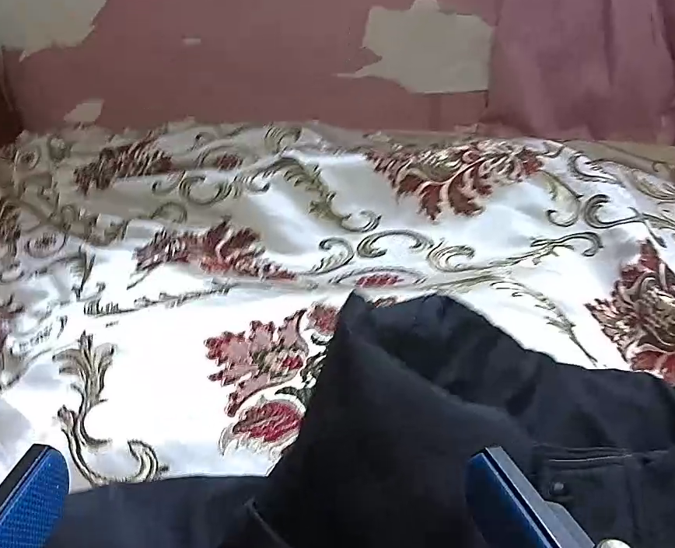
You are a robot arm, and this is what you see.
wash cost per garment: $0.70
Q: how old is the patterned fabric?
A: Can't tell its age from the photo.
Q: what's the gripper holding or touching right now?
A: Doesn't look like it's gripping anything
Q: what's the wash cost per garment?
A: It's $0.70 per garment.
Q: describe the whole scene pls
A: A shiny white fabric with red floral and gold-green scroll patterns is spread across a surface, with a dark garment lying on it in the foreground. Behind it is a pinkish wall with patches where the surface has peeled off. Two blue gripper fingers show at the bottom edge.
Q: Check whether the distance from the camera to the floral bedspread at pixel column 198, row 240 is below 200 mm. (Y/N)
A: N
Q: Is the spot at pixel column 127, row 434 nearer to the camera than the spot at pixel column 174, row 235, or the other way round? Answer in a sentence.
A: For the spot at pixel column 174, row 235 versus the spot at pixel column 127, row 434, closer to the camera is the spot at pixel column 127, row 434.
